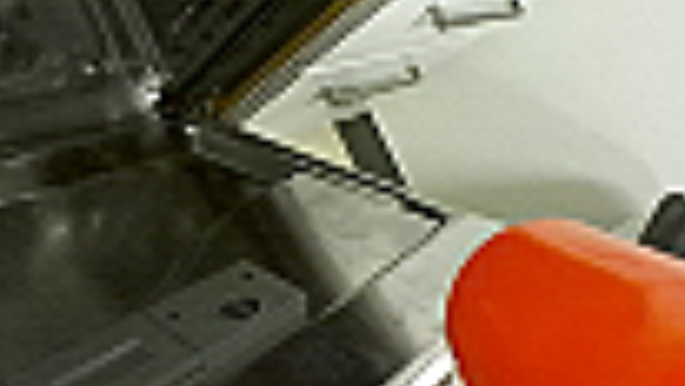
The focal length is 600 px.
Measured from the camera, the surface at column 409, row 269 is 49.4 centimetres away.
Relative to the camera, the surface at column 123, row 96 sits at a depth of 92.1 centimetres.
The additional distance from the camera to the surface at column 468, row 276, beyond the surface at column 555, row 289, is 2.7 centimetres.
